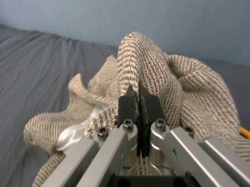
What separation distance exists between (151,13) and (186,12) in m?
0.12

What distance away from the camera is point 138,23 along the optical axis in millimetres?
518

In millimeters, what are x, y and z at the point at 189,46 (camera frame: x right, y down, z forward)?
(257, -137, 492)

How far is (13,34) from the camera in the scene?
79.6 centimetres

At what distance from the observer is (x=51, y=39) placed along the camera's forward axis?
2.346 feet

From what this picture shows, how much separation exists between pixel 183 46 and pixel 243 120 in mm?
274

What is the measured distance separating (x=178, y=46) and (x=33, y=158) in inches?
21.95

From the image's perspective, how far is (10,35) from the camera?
2.594 ft

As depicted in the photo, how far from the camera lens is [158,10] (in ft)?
1.52

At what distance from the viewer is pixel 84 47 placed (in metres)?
0.63

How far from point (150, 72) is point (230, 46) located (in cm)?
45.3

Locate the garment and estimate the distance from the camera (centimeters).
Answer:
[156,66], 15.9 centimeters

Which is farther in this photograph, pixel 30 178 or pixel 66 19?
pixel 66 19

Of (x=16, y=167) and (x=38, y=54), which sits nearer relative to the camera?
(x=16, y=167)

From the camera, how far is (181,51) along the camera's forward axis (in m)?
0.52

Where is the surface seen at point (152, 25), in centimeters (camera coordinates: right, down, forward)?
(11.3, -20.2, 50.4)

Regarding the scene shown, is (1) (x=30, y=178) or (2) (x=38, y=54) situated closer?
(1) (x=30, y=178)

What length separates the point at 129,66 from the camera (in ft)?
0.49
